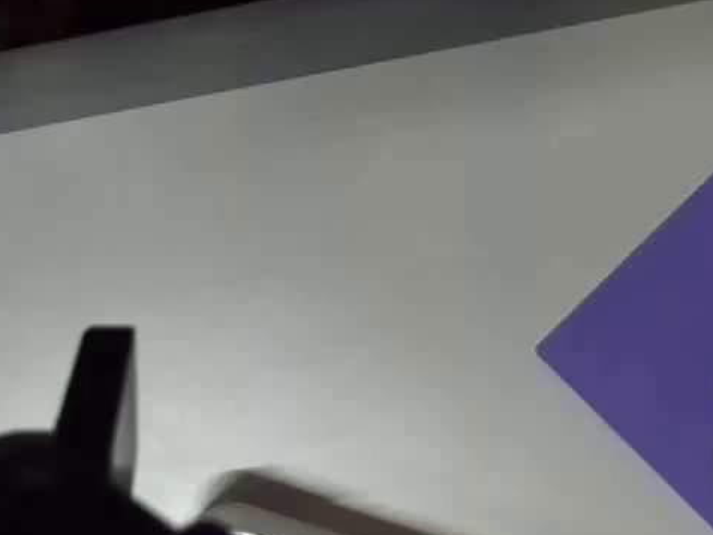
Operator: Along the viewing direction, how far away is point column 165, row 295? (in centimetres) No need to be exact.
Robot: 45 centimetres.
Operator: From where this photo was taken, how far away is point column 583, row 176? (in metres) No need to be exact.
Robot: 0.46 metres.
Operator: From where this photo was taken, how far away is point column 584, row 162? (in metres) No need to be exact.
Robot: 0.46 metres.
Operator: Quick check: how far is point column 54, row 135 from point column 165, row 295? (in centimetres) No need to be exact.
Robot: 8 centimetres.
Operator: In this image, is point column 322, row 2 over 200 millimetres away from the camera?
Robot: Yes.
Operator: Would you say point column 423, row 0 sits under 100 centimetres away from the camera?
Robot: Yes.
